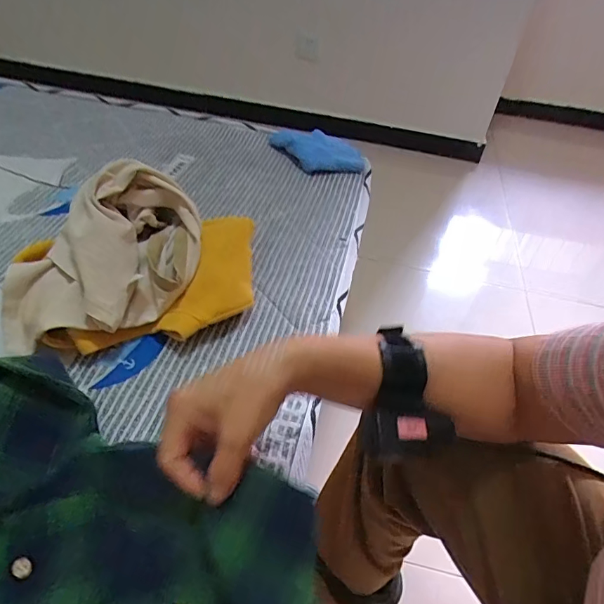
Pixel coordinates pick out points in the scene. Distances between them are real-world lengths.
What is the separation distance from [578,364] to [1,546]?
16.30 inches

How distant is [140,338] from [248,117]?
1.879m

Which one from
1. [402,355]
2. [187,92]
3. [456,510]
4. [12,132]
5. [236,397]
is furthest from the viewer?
[187,92]

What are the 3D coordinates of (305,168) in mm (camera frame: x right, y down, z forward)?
(7, -231, 790)

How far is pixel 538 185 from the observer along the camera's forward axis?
2432 millimetres

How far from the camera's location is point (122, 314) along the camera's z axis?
0.445 m

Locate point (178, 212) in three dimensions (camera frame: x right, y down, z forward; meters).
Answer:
(-0.137, -0.099, 0.502)

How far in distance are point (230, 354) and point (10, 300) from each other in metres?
0.226

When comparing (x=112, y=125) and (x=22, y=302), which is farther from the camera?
(x=112, y=125)

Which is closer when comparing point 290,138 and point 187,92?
point 290,138

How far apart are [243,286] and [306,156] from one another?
0.388 metres

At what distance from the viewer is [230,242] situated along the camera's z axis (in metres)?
0.511

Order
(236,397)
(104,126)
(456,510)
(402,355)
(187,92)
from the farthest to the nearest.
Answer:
1. (187,92)
2. (104,126)
3. (456,510)
4. (402,355)
5. (236,397)

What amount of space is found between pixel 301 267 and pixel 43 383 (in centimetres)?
31.7

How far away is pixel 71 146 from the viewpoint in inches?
31.93

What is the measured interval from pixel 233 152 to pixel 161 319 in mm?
448

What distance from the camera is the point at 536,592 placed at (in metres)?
0.408

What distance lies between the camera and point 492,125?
2.045 m

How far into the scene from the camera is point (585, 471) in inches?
15.82

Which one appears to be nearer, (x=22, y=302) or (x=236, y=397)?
(x=236, y=397)

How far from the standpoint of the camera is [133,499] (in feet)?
1.093

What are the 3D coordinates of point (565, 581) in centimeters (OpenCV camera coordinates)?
(23.4, 24.8, 40.3)

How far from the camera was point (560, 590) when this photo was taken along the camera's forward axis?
1.329ft
